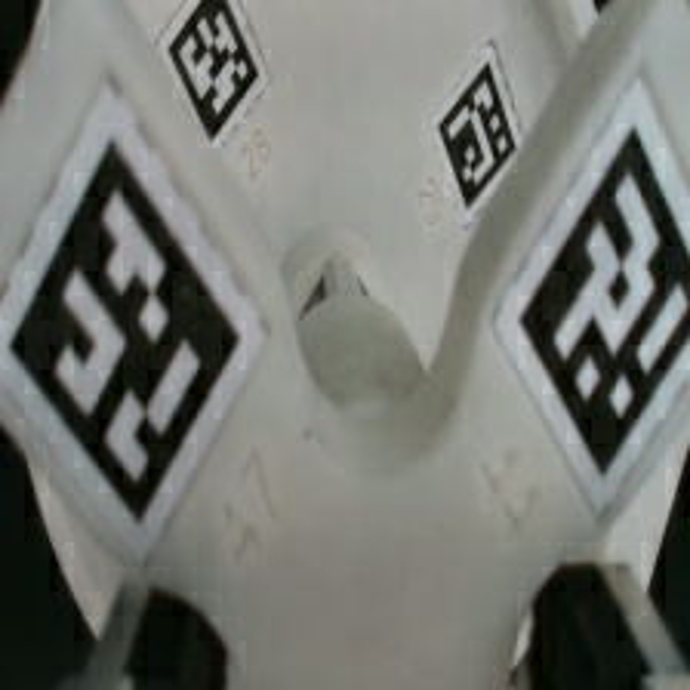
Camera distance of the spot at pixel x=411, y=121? 16.5cm.
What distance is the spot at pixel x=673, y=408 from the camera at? 6.3cm.
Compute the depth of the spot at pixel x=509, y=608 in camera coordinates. 6.3cm.
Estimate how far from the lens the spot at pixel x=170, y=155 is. 5.0cm.
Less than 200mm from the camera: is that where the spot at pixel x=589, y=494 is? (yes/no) Yes.
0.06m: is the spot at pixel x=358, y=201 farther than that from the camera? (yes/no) Yes.
